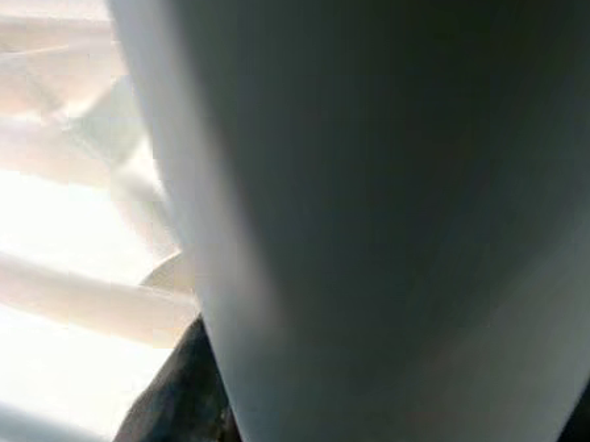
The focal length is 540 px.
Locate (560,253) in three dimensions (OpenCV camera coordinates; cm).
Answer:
(2.6, 0.3, 5.0)

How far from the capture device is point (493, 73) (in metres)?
0.040

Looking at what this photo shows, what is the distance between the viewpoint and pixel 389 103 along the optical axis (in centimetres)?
4.2

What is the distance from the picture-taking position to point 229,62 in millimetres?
45

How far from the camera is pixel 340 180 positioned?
46 millimetres

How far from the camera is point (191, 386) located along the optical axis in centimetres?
6.4

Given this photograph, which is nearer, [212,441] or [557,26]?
[557,26]

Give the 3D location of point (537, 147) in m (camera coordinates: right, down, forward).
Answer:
(0.020, -0.006, 0.043)

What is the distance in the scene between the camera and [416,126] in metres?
0.042

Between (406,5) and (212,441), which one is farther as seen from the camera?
(212,441)

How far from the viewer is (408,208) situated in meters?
0.046

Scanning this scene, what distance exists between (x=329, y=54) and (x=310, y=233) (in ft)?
0.054

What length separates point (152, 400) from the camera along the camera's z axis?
0.210ft

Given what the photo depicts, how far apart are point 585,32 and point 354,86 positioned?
1.8cm

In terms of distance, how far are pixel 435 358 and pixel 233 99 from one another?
33 mm

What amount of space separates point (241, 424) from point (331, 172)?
0.112ft

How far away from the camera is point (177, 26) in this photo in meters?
0.047

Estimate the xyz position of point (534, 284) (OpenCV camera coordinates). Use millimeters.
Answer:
(24, 6, 51)
